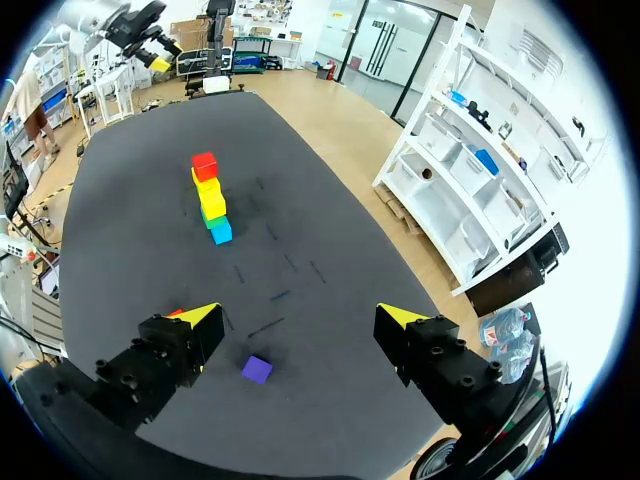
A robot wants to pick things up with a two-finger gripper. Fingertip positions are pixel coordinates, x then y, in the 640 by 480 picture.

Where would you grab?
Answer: [[184, 194], [230, 171]]

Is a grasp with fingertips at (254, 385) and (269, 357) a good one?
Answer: Yes

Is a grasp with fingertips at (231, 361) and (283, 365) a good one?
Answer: Yes

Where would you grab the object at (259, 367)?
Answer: [[239, 359], [274, 377]]

